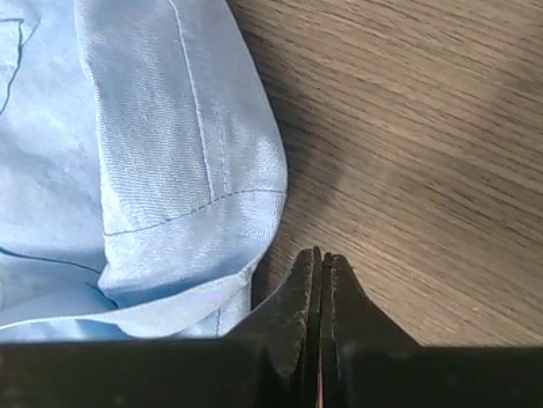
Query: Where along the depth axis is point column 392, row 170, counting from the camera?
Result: Close to 17.2 centimeters.
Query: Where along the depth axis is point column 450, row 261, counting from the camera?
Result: Close to 16.7 centimeters.
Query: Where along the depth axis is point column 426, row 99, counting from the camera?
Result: Close to 16.1 centimeters.
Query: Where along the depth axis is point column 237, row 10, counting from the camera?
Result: Close to 19.1 centimeters.
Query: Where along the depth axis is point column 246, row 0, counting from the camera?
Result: Close to 18.8 centimeters.
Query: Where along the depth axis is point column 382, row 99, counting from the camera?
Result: Close to 16.8 centimeters.
